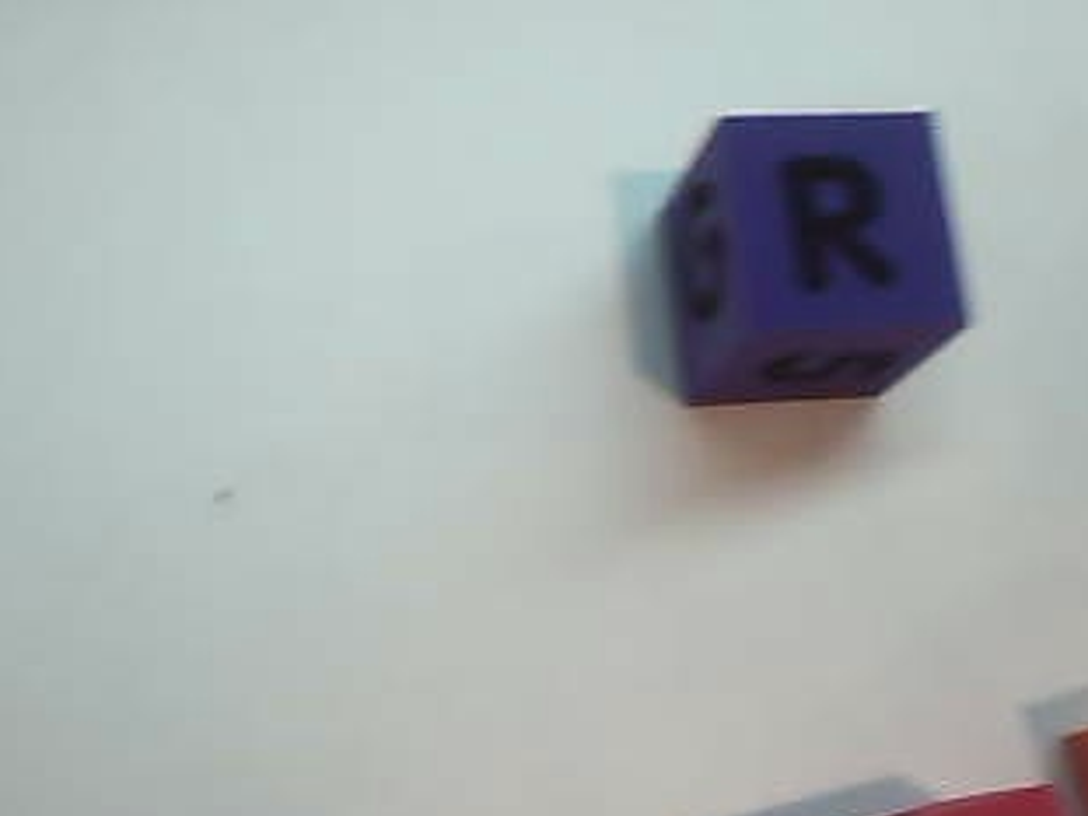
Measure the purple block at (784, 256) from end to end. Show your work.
True size ≈ 6.6 cm
Edges: (667, 263), (953, 247)
Apparent size = √((953 − 667)² + (263 − 247)²) = 286 px
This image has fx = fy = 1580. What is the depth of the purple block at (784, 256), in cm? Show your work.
Depth = focal length × true size ÷ apparent size = 1580 × 6.6 ÷ 286 = 36.5 cm
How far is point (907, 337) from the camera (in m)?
0.339
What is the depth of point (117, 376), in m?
0.345
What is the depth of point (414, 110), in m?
0.380
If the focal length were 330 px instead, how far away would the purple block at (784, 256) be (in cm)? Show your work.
Depth = focal length × true size ÷ apparent size = 330 × 6.6 ÷ 286 = 7.6 cm
